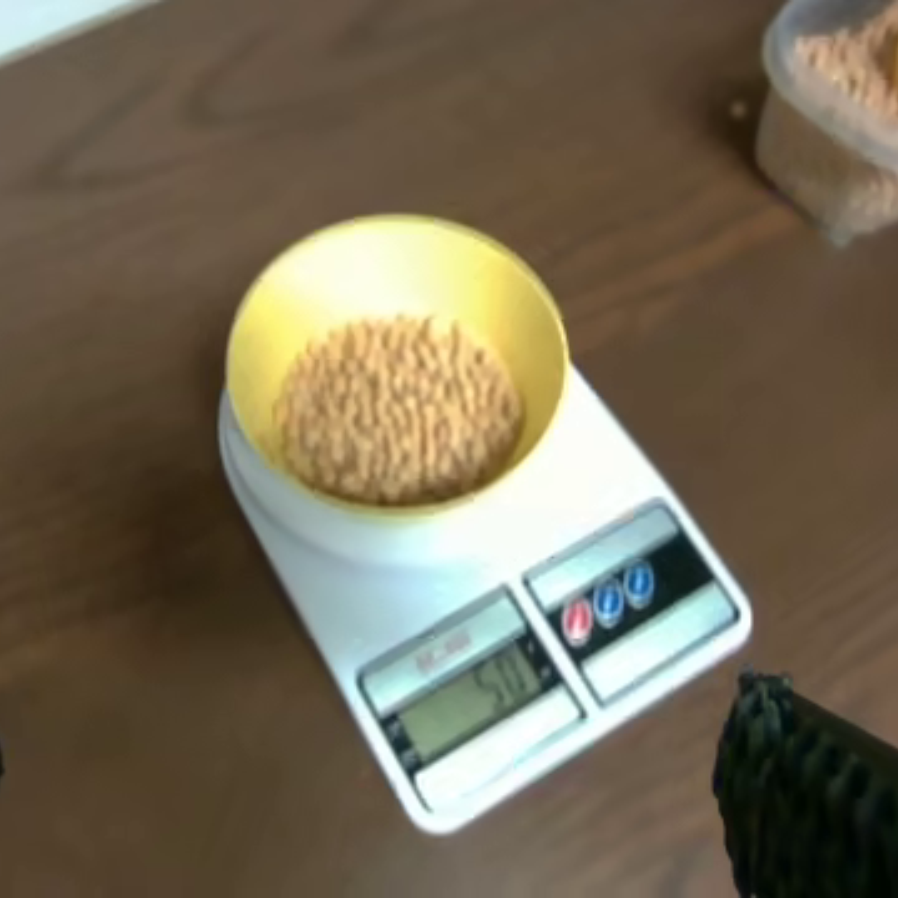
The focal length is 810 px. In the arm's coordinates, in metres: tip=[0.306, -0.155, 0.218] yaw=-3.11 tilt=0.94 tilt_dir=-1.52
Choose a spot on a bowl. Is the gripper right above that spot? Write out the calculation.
Bowl: at (392, 270)
Spot straight below the gripper: (367, 830)
Error right in the image ≈ 0.010 m
Error up in the image ≈ 0.200 m
Image right, in the arm's axes = (cos(yaw), sin(yaw)) = (cos(-3.11), sin(-3.11)) = (-1.000, -0.032)
Image up, in the arm's axes = (-sin(yaw), cos(yaw)) = (0.032, -1.000)
Move = error right × image right + error up × image up = 0.010 × (-1.000, -0.032) + 0.200 × (0.032, -1.000) = (-0.004, -0.200) m
Target = tip + move = (0.306, -0.155) + (-0.004, -0.200) = (0.302, -0.355) m
Length of the move = √((-0.004)² + (-0.200)²) = 0.200 m
Lined up (within 0.02 m)? 0.200 ≥ 0.02, so no
